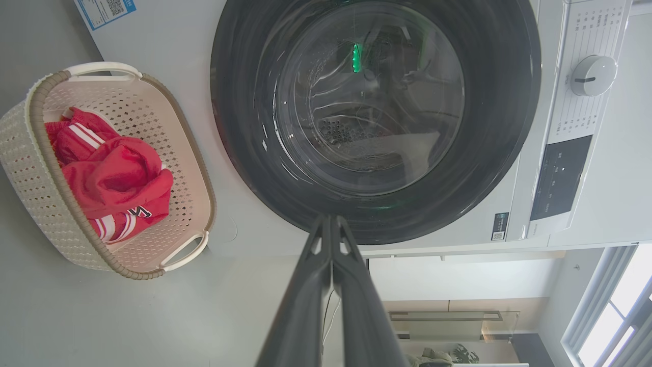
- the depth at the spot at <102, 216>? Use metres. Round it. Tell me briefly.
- Seen from the camera, the spot at <102, 216> lies at a depth of 0.24 meters.
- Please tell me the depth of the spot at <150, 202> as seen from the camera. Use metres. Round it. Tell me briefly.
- Along the camera's viewing axis, the spot at <150, 202> is 0.29 meters out.
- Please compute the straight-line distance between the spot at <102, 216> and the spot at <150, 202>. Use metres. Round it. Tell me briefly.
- Measured in 3D, the distance from the spot at <102, 216> to the spot at <150, 202> is 0.05 meters.
